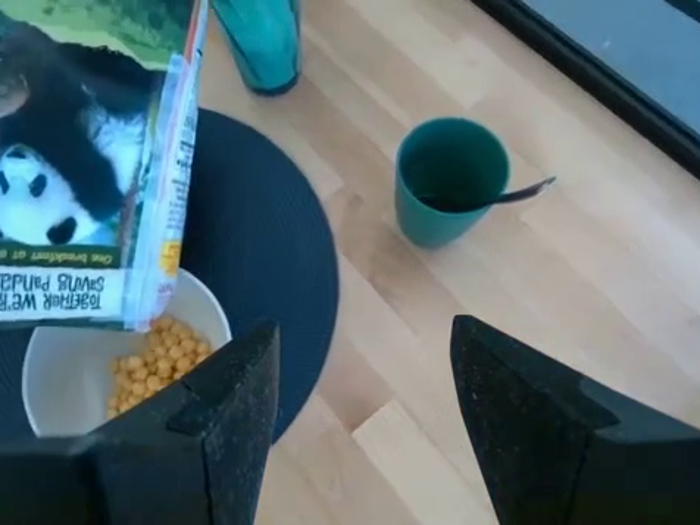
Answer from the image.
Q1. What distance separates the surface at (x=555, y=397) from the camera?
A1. 0.070 m.

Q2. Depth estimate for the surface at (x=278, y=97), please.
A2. 0.480 m.

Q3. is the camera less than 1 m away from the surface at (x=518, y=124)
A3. Yes.

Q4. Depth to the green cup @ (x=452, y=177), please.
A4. 0.404 m.

